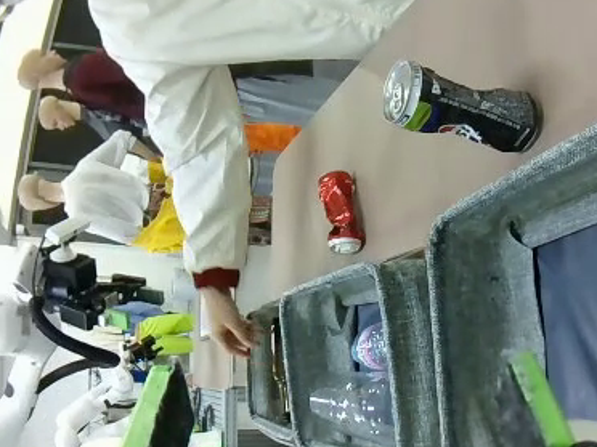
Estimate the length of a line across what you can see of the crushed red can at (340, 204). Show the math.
True span ≈ 12.5 cm
Endpoints: (334, 171), (349, 253)
Apparent span = sqrt((349 - 334)^2 + (253 - 171)^2) = 83 px
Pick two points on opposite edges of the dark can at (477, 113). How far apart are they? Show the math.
True span ≈ 14.1 cm
Endpoints: (383, 88), (540, 131)
Apparent span = sqrt((540 - 383)^2 + (131 - 88)^2) = 163 px
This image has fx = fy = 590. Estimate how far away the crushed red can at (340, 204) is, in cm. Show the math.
Depth = focal length * true span / apparent span = 590 * 12.5 / 83 = 88.9 cm
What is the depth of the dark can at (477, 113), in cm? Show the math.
Depth = focal length * true span / apparent span = 590 * 14.1 / 163 = 51.0 cm
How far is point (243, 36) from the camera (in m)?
0.80
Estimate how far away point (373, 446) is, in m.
0.63
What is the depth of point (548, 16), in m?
0.47
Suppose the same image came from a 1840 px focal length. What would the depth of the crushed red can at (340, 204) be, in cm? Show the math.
Depth = focal length * true span / apparent span = 1840 * 12.5 / 83 = 277.1 cm
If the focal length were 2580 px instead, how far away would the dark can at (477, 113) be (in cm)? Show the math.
Depth = focal length * true span / apparent span = 2580 * 14.1 / 163 = 223.2 cm
